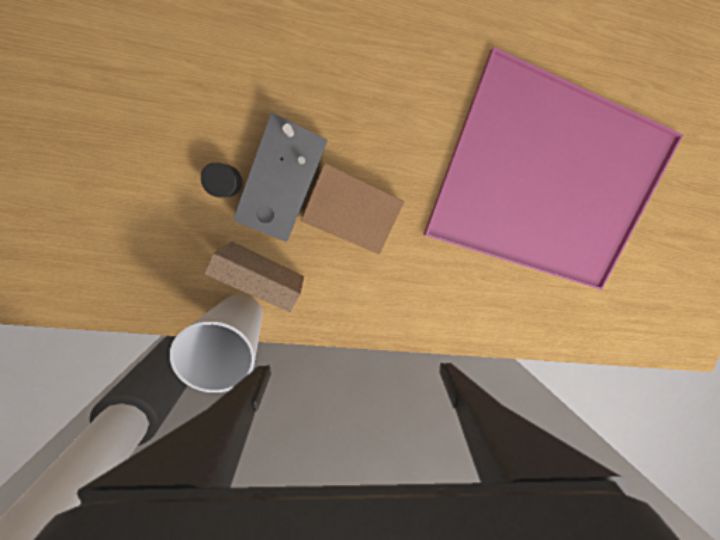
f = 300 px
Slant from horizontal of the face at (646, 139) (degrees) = 0
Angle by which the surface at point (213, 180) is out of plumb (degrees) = 90
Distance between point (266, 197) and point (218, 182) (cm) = 5.5
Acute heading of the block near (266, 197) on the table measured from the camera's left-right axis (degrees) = 66
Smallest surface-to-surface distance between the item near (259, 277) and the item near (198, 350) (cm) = 2.6
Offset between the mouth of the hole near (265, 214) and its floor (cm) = 0.7
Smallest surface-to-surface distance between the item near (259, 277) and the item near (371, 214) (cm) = 7.0
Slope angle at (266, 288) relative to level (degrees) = 1
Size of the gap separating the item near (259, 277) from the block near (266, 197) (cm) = 3.2
